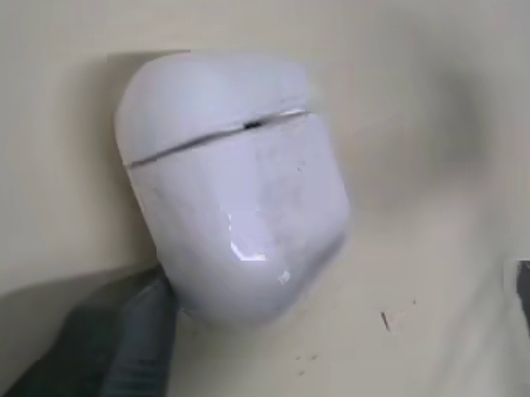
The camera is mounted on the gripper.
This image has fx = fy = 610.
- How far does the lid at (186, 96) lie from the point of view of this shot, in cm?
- The depth is 8.4 cm.
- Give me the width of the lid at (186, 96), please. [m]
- 0.012 m wide.
